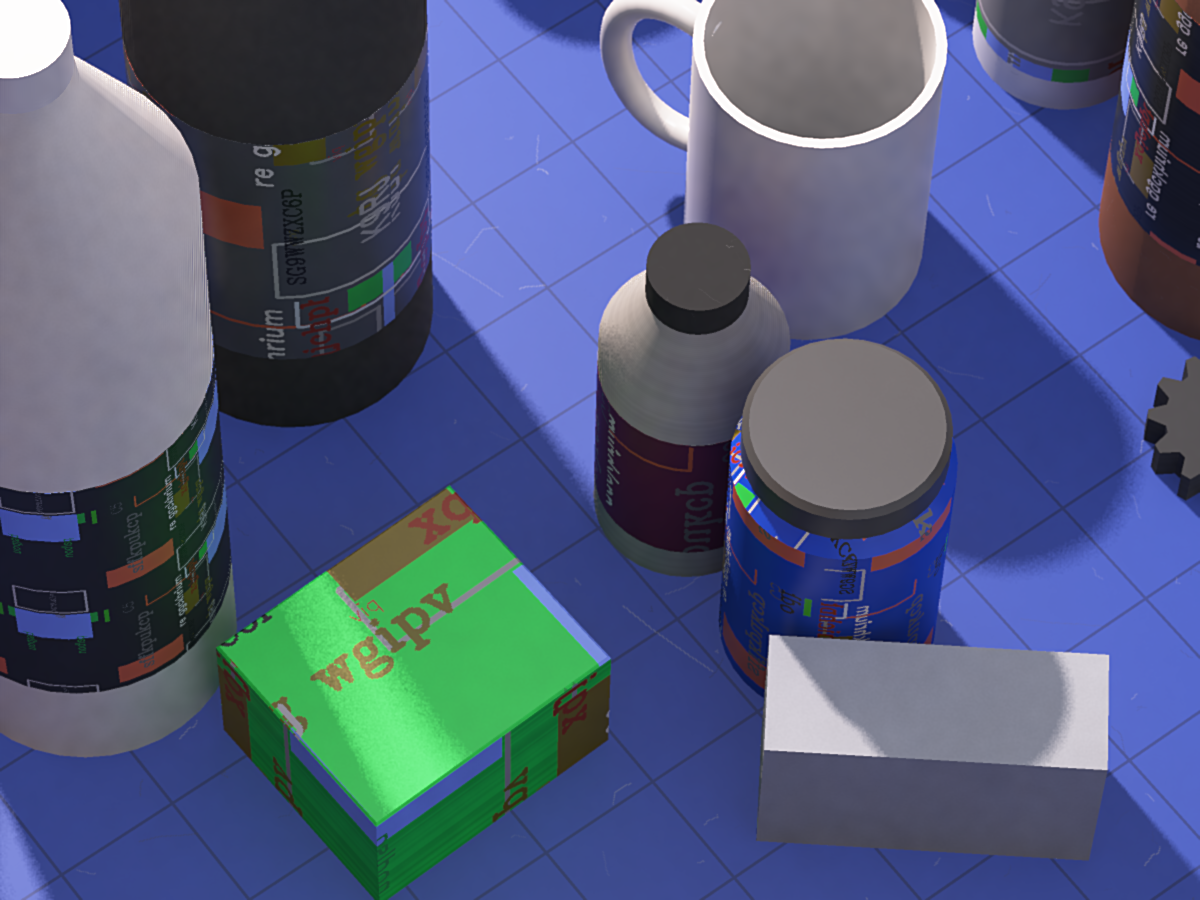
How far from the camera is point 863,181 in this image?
161.7cm

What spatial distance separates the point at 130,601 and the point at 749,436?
18.2cm

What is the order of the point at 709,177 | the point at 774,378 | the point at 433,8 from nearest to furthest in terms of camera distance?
the point at 774,378, the point at 709,177, the point at 433,8

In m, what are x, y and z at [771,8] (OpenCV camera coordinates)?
(0.052, -0.135, 1.657)

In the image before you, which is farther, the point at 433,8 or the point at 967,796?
the point at 433,8

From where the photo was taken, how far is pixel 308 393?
1.653m

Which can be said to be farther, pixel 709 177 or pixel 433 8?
pixel 433 8

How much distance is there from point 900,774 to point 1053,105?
0.276 meters

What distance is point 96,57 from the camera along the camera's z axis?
174.0cm

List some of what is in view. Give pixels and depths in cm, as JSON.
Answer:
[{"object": "jar", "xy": [836, 503], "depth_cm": 151.8}, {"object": "box", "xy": [414, 693], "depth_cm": 156.3}]

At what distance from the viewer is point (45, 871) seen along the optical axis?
159.0 centimetres

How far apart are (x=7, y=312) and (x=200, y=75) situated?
13.5cm

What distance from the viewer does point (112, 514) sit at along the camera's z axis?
4.899ft

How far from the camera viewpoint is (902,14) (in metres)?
1.643

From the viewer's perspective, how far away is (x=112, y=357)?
1427 mm

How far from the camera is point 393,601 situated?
1.579 m

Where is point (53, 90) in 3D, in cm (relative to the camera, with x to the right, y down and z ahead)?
(-13.8, -9.1, 137.0)

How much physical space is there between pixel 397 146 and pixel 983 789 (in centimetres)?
25.1
